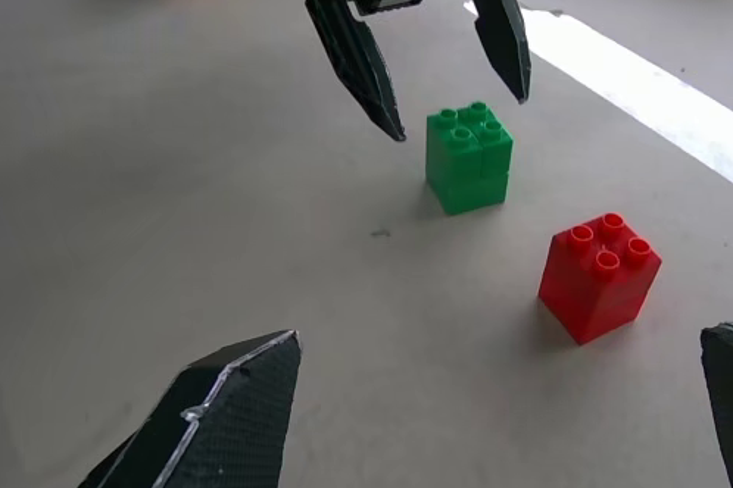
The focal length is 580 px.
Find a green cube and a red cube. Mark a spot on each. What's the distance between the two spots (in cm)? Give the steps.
Green cube: pixel (470, 146), depth ≈ 25.1 cm
Red cube: pixel (601, 268), depth ≈ 19.9 cm
Gap in the image plane ≈ 6.9 cm
Depth gap = 25.1 - 19.9 = 5.2 cm
Straight-line distance = √(gap in the image plane² + depth gap²) = √(6.9² + 5.2²) = 8.6 cm
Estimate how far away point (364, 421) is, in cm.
19.9
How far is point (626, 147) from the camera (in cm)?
30.2
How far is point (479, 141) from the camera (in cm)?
25.2
